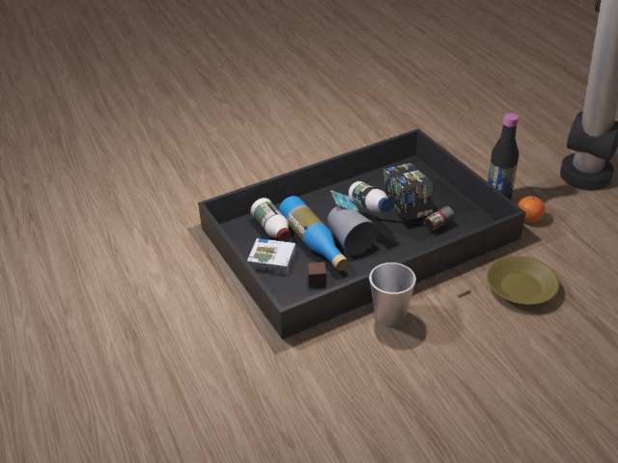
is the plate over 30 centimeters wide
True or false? false
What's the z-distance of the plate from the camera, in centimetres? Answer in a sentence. By my estimate, the plate is 163 centimeters from the camera.
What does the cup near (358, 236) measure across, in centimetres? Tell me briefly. The estimated width of the cup near (358, 236) is 7 centimeters.
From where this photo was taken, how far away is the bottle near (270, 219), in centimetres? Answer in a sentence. By my estimate, the bottle near (270, 219) is 173 centimeters from the camera.
